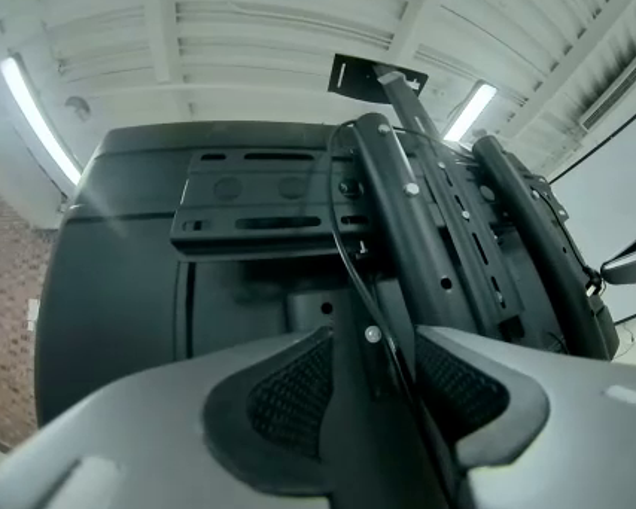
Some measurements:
Input: Tell me how far into the scene point (x=478, y=154) sits, measured from the camera. Give it in cm. Round it.
Output: Looks like 27 centimetres.
Input: Please estimate how far point (x=221, y=36) lies from point (x=440, y=292). Give it in cm. Round it.
Output: Roughly 177 centimetres in a straight line.
Input: Judge whether point (x=440, y=292) lies more than 30 centimetres away from the camera. Answer yes or no.
Output: no
